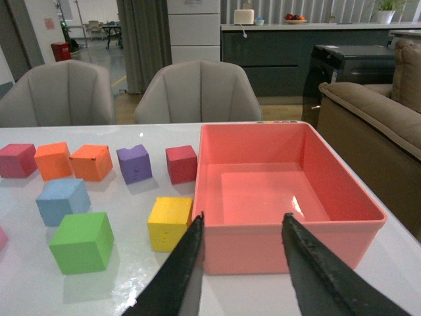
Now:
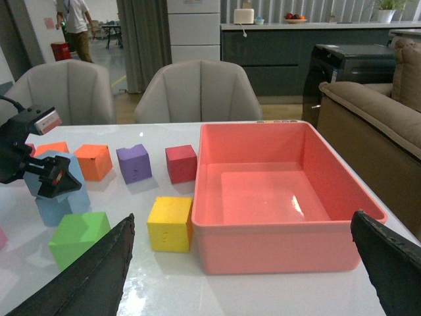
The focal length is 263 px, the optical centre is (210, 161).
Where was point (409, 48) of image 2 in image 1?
[409, 49]
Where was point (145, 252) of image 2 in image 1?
[146, 252]
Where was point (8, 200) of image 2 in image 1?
[8, 200]
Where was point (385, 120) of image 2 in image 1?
[385, 121]
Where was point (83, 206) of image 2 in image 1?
[84, 206]
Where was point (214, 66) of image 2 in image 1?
[214, 66]
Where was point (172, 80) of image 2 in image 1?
[172, 81]
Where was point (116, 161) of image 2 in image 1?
[117, 162]
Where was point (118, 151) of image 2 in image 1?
[118, 151]
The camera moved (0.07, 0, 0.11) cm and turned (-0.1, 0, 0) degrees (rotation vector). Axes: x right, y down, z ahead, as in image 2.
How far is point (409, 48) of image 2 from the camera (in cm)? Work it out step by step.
Same point in image 1: (409, 49)
Lens distortion: small
Without the rotation = (409, 49) rotated by (0.1, 0, 0) degrees = (409, 48)
Disparity in x = 409 - 409 = 0 px, too small to triangulate
Depth by eye: about 140.5 cm
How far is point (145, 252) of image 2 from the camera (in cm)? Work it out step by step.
Same point in image 1: (146, 252)
Lens distortion: small
Without the rotation = (146, 252) rotated by (0.1, 0, 0) degrees = (146, 251)
Disparity in x = 146 - 145 = 1 px, too small to triangulate
Depth by eye: about 41.5 cm
